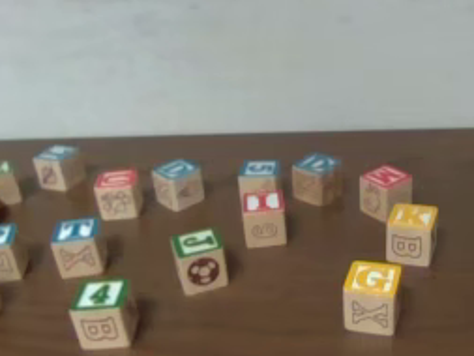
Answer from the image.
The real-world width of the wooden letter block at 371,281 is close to 3 centimetres.
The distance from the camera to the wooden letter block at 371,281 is 35 centimetres.
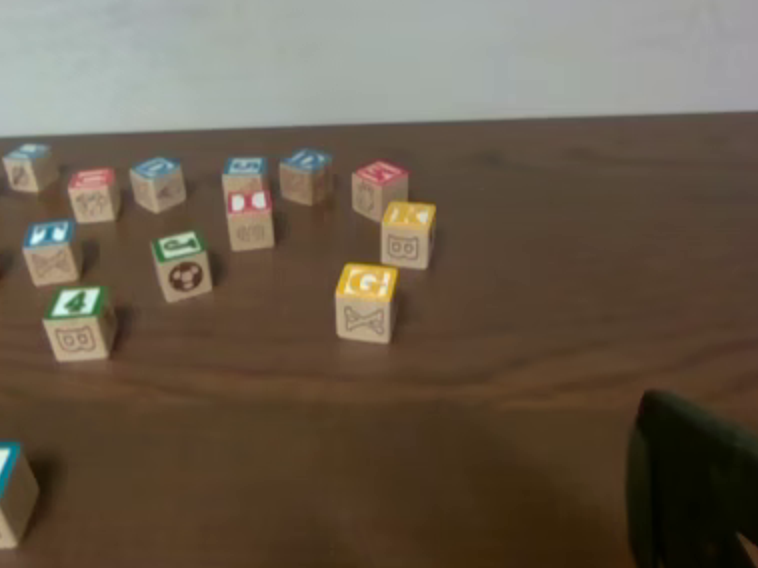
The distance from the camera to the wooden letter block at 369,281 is 35 centimetres.
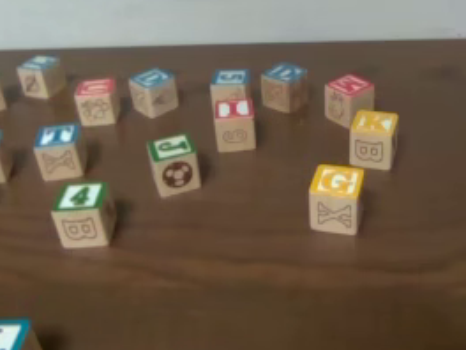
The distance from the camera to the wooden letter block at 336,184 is 35 centimetres.
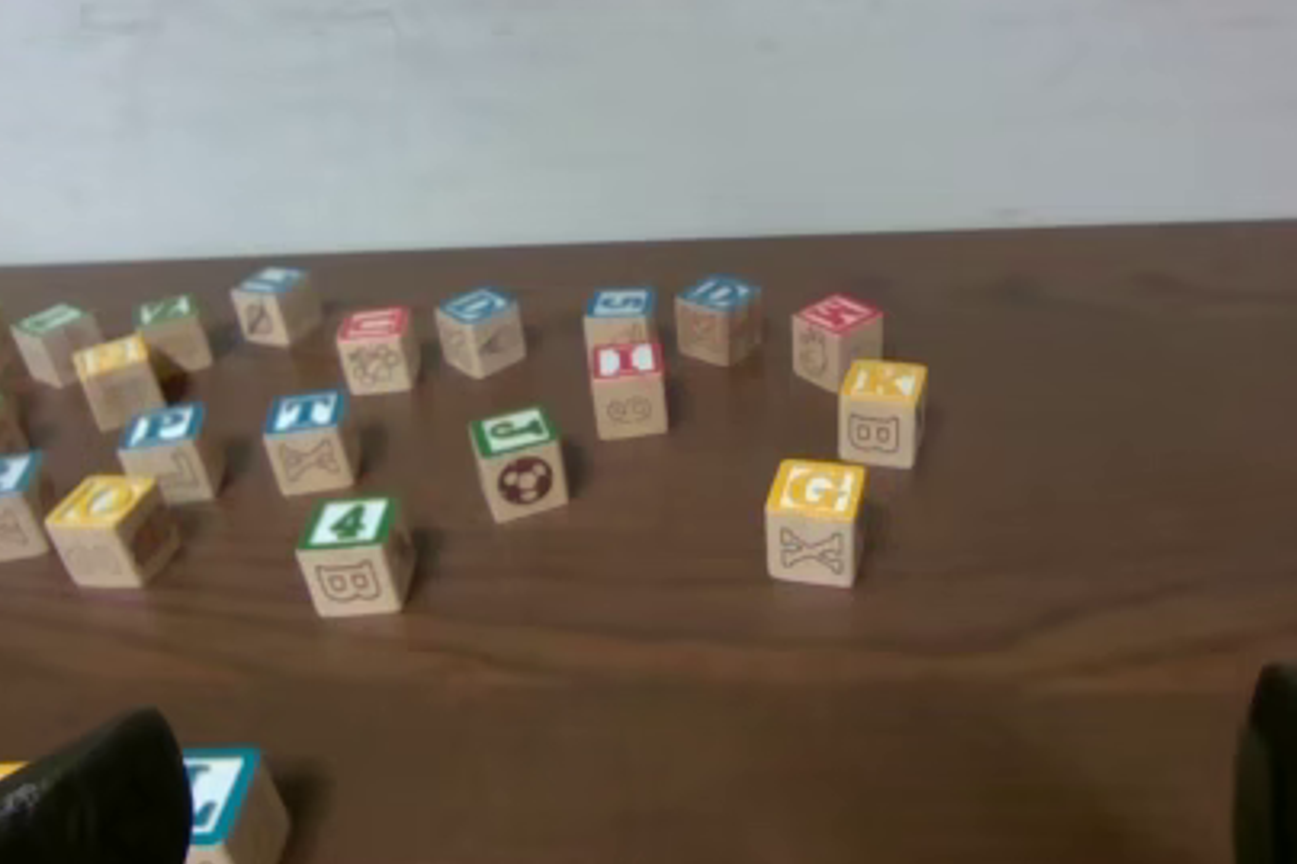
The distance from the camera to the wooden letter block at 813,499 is 35 centimetres.
